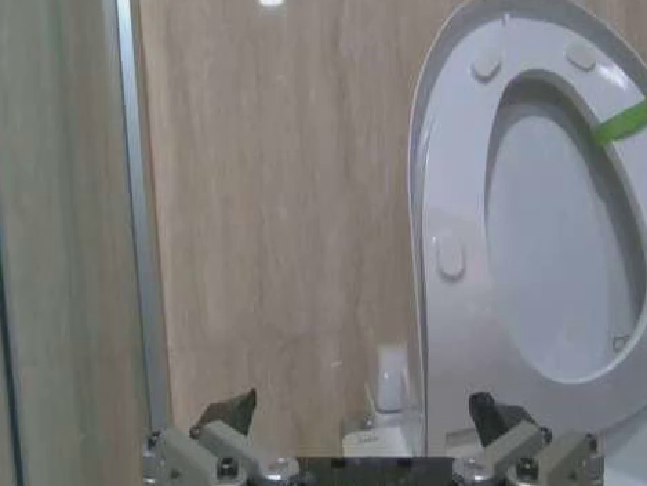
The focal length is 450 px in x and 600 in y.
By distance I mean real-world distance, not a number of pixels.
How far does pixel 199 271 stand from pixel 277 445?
0.964 feet

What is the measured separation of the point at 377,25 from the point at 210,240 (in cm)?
45.6

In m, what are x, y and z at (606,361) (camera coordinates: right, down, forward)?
(0.392, 0.123, 0.597)

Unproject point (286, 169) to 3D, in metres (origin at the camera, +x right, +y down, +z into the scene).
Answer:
(-0.074, -0.107, 0.879)

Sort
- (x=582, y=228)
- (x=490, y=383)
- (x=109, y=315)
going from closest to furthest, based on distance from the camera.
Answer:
(x=490, y=383) → (x=582, y=228) → (x=109, y=315)

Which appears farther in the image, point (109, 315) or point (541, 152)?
point (109, 315)

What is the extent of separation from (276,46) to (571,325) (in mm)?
639

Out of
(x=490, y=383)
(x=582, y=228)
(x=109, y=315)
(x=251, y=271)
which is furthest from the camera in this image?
(x=251, y=271)

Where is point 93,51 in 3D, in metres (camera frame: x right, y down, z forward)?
(-0.385, -0.239, 0.773)

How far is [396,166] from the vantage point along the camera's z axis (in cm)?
88.7

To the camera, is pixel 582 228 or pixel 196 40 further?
pixel 196 40

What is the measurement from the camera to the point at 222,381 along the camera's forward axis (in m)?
0.861

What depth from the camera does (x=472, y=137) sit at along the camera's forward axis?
581 millimetres

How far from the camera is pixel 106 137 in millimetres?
776

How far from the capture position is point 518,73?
0.609 m

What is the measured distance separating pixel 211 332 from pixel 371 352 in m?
0.311

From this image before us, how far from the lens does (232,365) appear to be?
0.863m

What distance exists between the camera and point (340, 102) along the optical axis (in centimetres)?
88.9

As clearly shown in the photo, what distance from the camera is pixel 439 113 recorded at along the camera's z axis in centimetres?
59.4

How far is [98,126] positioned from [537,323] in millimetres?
725

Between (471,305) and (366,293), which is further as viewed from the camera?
(366,293)

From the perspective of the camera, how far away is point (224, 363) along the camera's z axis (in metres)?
0.862

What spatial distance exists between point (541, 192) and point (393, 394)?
0.317 metres
